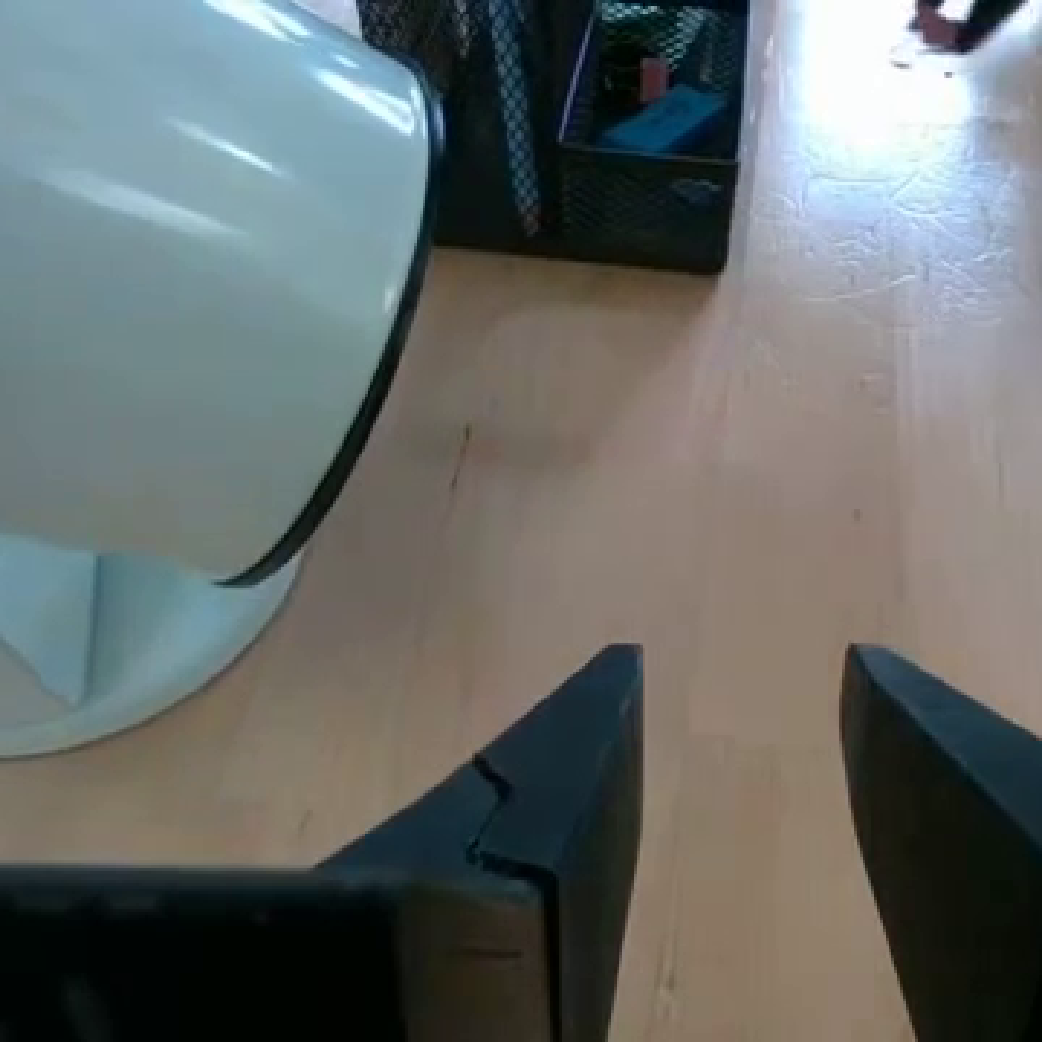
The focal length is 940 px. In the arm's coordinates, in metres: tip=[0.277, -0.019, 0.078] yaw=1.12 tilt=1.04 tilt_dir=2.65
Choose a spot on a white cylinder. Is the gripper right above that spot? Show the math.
White cylinder: pixel (73, 201)
Spot straight below the gripper: (675, 924)
Offset right in the image: about -0.087 m
Offset up in the image: about 0.056 m
Image right, in the arm's axes = (cos(yaw), sin(yaw)) = (cos(1.12), sin(1.12)) = (0.436, 0.900)
Image up, in the arm's axes = (-sin(yaw), cos(yaw)) = (-0.900, 0.436)
Move = offset right * image right + offset up * image up = -0.087 * (0.436, 0.900) + 0.056 * (-0.900, 0.436) = (-0.088, -0.054) m
Target = tip + move = (0.277, -0.019) + (-0.088, -0.054) = (0.189, -0.073) m
Distance to move = sqrt((-0.088)^2 + (-0.054)^2) = 0.103 m
Lined up (within 0.02 m)? 0.103 >= 0.02, so no
